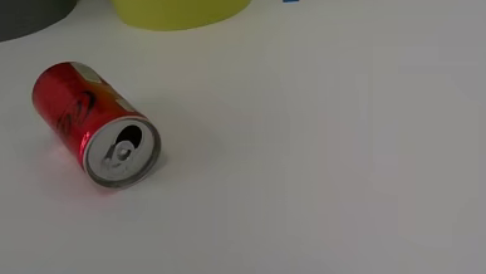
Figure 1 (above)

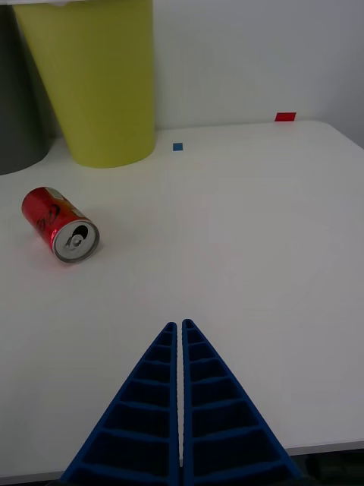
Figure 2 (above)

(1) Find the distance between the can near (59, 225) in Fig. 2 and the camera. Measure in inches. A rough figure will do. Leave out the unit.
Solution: 12
